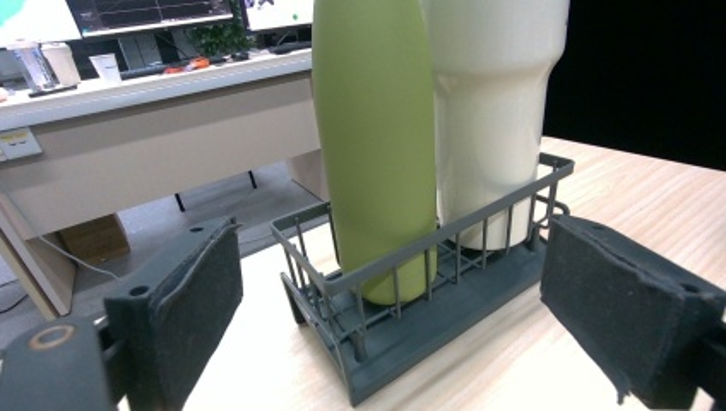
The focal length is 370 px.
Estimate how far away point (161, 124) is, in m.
1.311
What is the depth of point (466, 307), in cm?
29.2
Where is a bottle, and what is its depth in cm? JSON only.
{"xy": [372, 55], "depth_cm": 18.0}
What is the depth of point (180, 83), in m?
1.279
